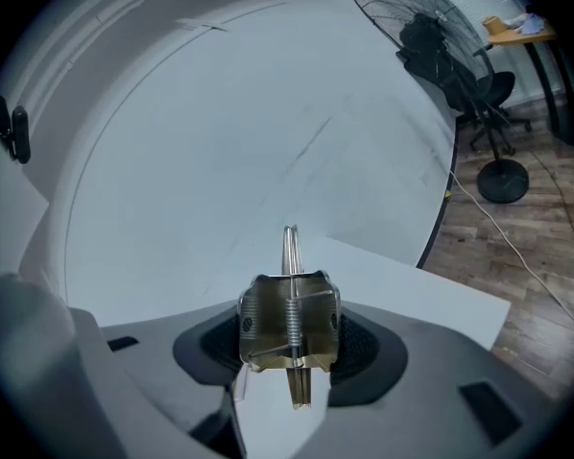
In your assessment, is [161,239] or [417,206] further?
[417,206]

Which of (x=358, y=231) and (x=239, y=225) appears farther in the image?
(x=358, y=231)

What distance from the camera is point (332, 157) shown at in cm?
59.6

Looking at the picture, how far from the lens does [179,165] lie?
493 millimetres

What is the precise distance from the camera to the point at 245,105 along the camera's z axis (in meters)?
0.508

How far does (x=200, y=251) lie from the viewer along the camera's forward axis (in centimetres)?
54.3

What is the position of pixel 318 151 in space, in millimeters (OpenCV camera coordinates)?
(135, -342, 582)

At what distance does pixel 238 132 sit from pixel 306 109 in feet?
1.075

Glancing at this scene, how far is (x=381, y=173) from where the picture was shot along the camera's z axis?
646 millimetres

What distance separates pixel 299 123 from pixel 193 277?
818mm

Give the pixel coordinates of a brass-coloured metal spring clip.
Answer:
(290,320)

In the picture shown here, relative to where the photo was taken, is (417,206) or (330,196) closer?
(330,196)

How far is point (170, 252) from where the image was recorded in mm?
520

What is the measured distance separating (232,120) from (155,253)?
26.22 inches

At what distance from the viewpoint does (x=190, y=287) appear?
0.549 metres

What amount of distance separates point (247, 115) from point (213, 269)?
667mm

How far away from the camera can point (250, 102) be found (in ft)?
1.672

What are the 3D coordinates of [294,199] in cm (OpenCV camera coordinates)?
(2.9, -12.4, 58.7)
